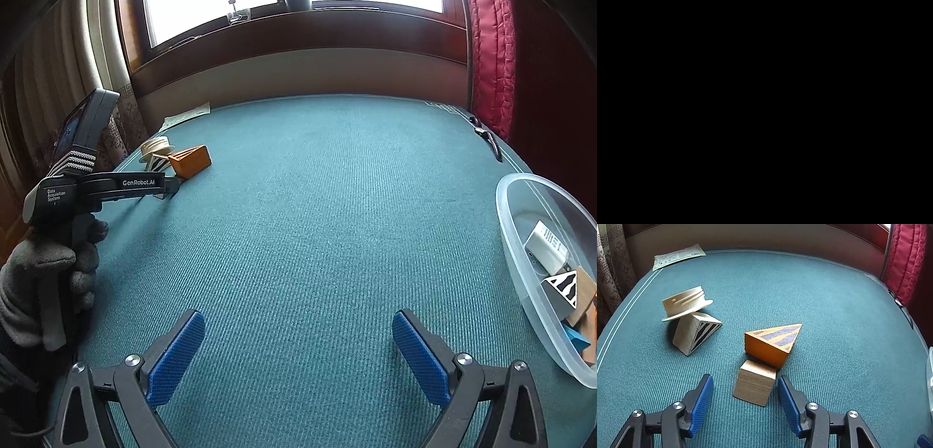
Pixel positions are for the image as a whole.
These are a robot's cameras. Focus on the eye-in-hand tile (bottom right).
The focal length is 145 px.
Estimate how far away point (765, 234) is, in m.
0.37
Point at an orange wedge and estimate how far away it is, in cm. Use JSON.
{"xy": [771, 342], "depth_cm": 11.8}
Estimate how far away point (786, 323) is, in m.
0.17
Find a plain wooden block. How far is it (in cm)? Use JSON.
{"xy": [755, 385], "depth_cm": 11.2}
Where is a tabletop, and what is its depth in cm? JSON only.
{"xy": [827, 321], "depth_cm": 18.0}
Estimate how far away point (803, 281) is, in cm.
24.7
